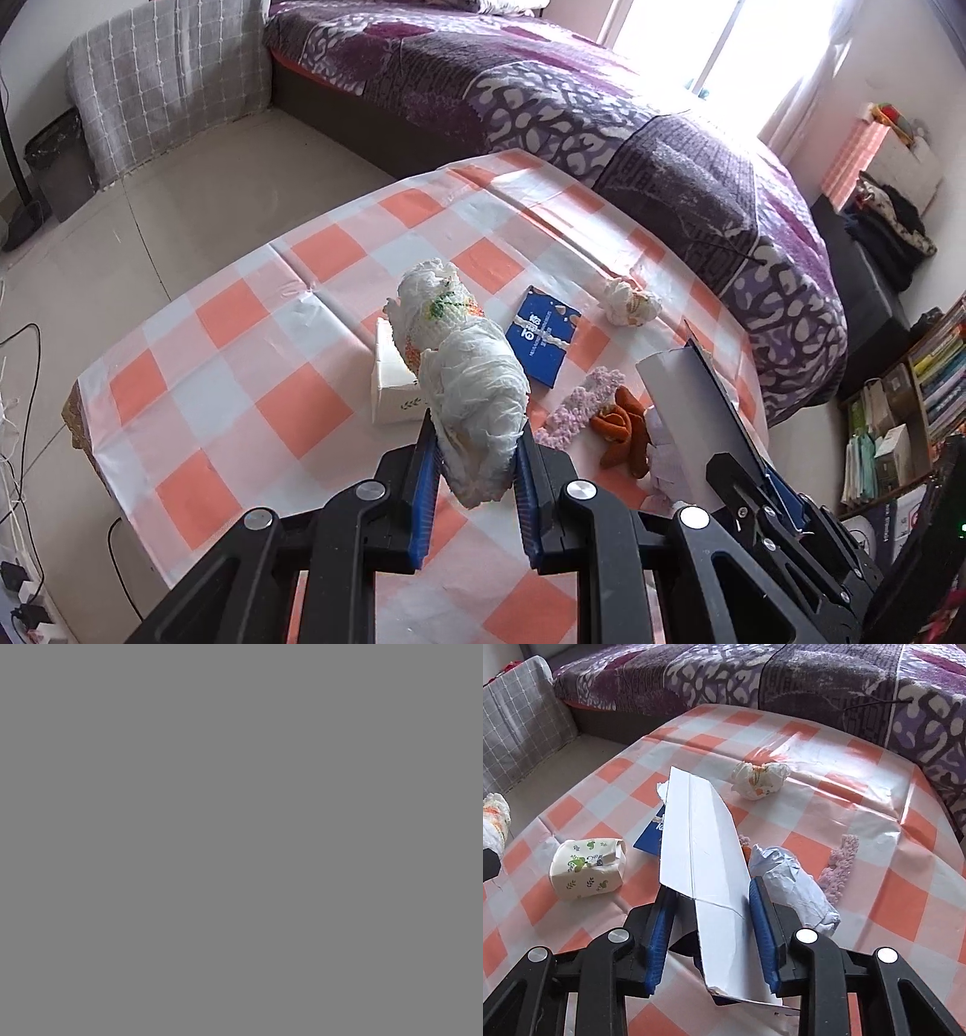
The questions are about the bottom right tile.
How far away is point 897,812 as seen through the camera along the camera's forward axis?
0.898 ft

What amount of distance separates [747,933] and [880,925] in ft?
0.571

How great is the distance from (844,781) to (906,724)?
7.43 inches

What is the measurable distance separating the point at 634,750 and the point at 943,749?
1.766 feet

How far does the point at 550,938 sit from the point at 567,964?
9.60 inches

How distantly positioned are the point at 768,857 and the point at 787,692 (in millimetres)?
389

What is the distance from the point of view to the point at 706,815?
0.140 meters

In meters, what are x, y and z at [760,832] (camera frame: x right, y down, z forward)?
(0.039, -0.008, 0.301)

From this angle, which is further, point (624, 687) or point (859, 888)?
point (624, 687)

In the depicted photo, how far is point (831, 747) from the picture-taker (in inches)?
14.70

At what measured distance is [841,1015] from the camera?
0.158ft

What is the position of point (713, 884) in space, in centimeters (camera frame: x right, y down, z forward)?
(-0.4, 1.8, 10.8)

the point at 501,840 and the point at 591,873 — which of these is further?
the point at 591,873

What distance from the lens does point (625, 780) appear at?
401 millimetres

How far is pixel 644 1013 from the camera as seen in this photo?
194 mm

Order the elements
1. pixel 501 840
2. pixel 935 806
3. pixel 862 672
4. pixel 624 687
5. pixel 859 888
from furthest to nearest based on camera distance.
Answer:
pixel 624 687
pixel 862 672
pixel 935 806
pixel 859 888
pixel 501 840

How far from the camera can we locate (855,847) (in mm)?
259

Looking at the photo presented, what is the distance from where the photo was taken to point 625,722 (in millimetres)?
881

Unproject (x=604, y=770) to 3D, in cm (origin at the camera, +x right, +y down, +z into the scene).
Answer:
(-21.0, -11.9, 43.1)

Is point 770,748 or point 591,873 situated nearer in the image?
point 591,873

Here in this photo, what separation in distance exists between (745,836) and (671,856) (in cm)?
19.4

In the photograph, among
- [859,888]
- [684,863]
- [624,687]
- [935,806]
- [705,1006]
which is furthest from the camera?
[624,687]

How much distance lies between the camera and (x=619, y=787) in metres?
0.394
